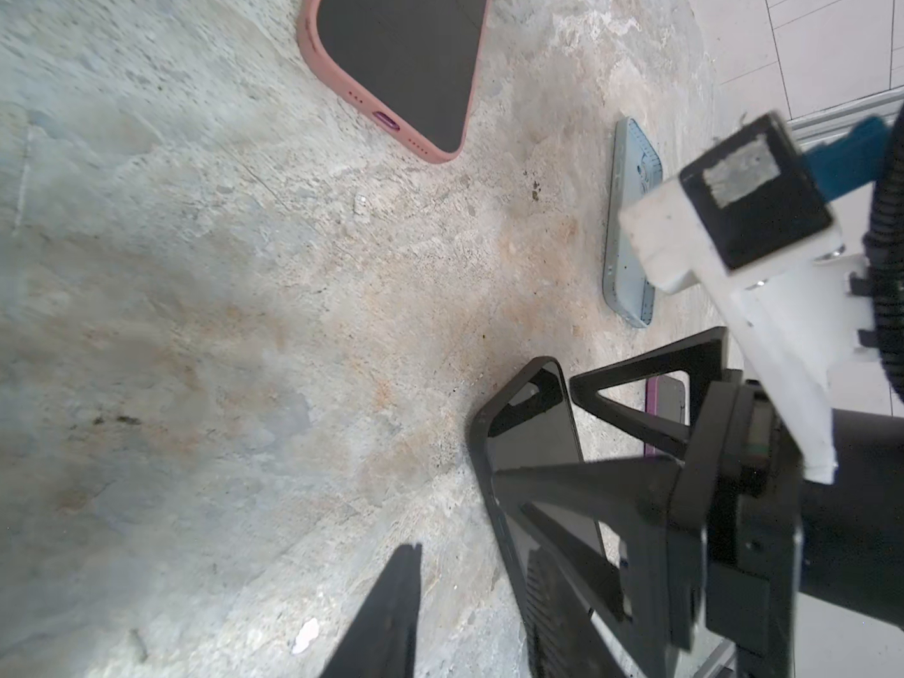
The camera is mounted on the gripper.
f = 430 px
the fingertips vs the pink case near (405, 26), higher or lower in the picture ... lower
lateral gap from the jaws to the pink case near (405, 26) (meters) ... left: 0.025
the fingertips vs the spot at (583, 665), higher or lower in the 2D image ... higher
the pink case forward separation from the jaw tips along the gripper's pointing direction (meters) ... 0.136
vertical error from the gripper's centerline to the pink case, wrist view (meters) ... up: 0.109
